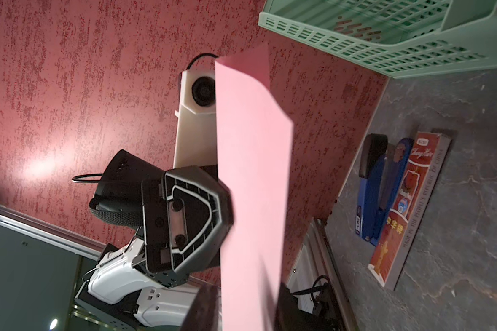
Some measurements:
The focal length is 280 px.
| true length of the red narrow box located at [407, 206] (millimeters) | 193 |
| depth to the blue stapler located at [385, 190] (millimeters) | 414 |
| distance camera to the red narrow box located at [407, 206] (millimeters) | 365 |
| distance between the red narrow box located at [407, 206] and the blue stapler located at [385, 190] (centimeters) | 5.0 |
